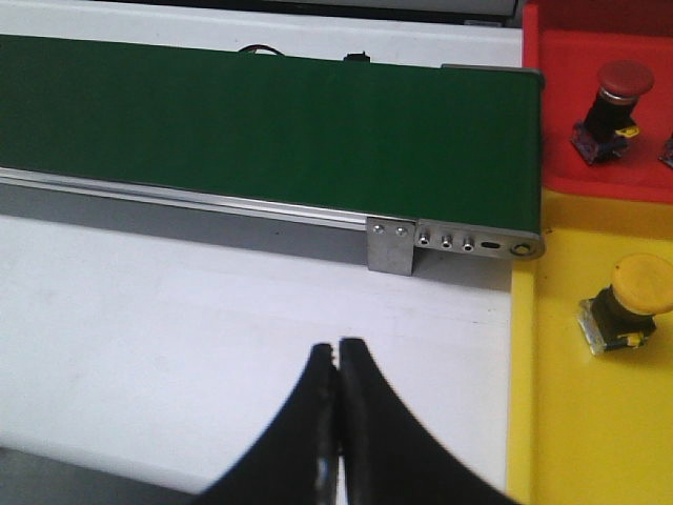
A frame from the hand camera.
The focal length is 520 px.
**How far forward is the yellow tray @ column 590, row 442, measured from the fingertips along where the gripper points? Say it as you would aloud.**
sixteen centimetres

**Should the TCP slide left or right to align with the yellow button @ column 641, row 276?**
right

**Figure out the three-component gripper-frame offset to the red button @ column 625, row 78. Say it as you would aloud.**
right twenty-one centimetres, up five centimetres and forward thirty centimetres

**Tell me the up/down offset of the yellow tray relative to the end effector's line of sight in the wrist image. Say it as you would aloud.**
down sixteen centimetres

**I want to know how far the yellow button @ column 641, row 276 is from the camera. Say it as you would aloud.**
twenty-nine centimetres

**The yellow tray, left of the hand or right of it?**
right

